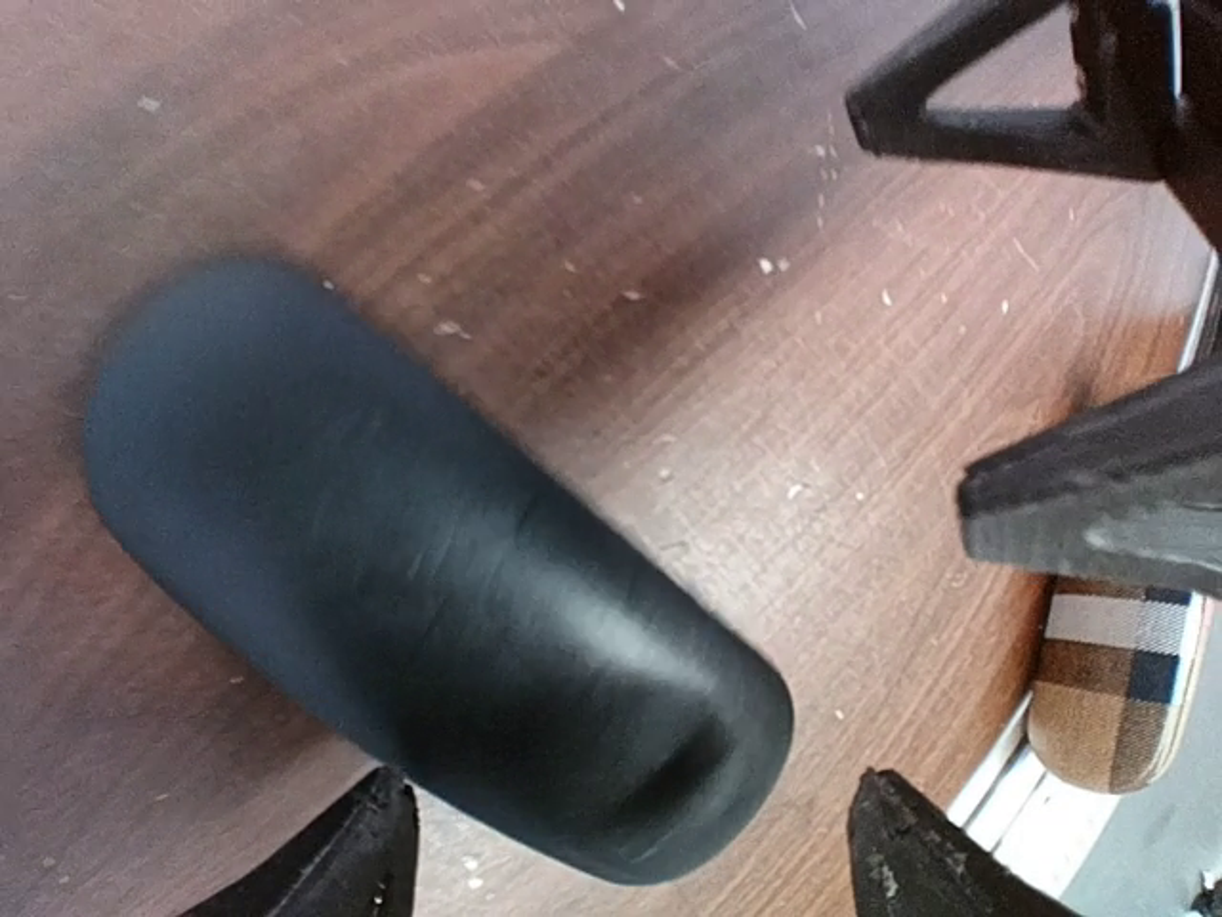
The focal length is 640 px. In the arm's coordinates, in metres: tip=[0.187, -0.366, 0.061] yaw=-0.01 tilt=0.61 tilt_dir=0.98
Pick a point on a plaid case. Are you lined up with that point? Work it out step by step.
Plaid case: pixel (1121, 648)
Where the gripper would land, going straight down: (601, 774)
Gap right in the image ≈ 0.178 m
Gap up in the image ≈ 0.002 m
Image right, in the arm's axes = (cos(yaw), sin(yaw)) = (cos(-0.01), sin(-0.01)) = (1.000, -0.010)
Image up, in the arm's axes = (-sin(yaw), cos(yaw)) = (0.010, 1.000)
Move = gap right * image right + gap up * image up = 0.178 * (1.000, -0.010) + 0.002 * (0.010, 1.000) = (0.178, 0.000) m
Goal = tip + move = (0.187, -0.366) + (0.178, 0.000) = (0.365, -0.366) m
Distance to move = sqrt(0.178^2 + 0.000^2) = 0.178 m
Lined up (within 0.02 m)? 0.178 >= 0.02, so no
